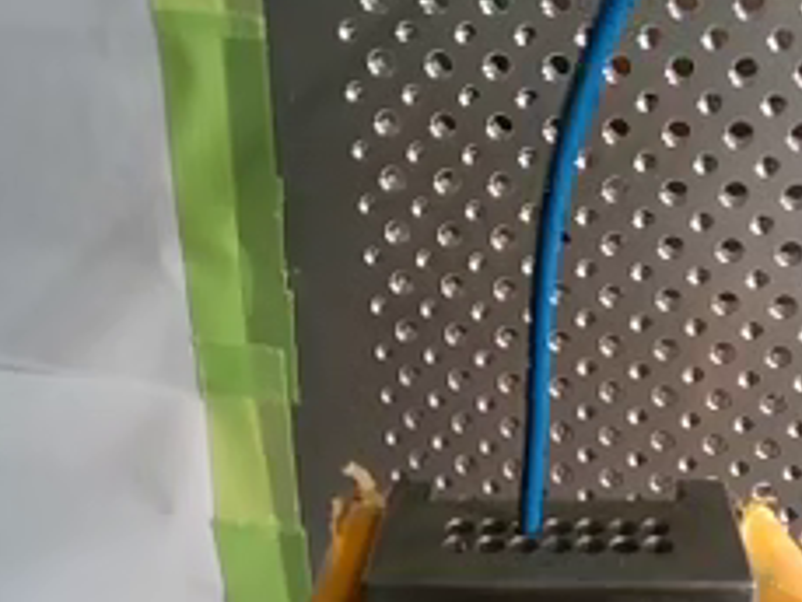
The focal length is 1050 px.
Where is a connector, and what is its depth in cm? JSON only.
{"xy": [558, 565], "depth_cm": 11.4}
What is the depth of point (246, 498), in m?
0.466
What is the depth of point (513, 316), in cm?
39.5
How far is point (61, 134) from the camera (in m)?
0.397
